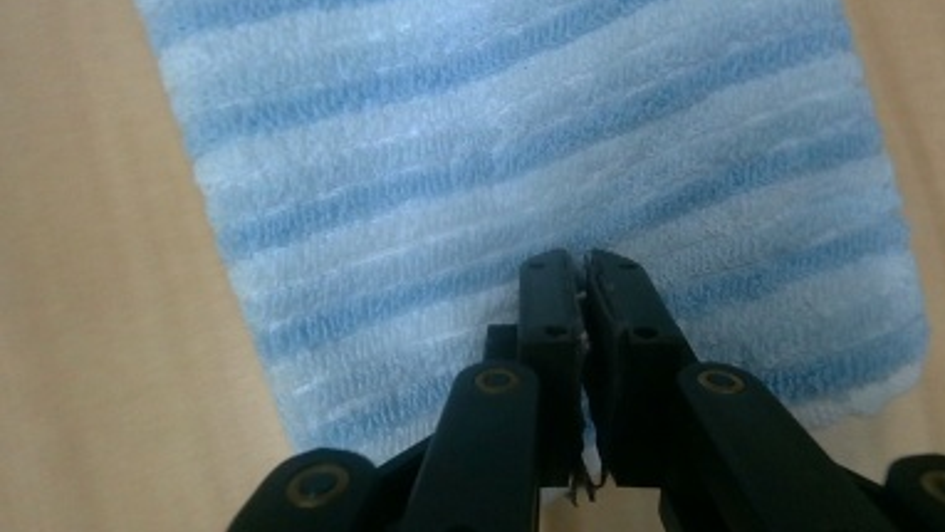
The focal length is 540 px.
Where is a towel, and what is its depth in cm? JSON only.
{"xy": [520, 115], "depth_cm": 12.1}
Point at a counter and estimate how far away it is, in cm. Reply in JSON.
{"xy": [75, 300], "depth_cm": 11.4}
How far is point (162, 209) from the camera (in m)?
0.12
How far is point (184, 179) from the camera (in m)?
0.12
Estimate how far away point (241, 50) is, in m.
0.12
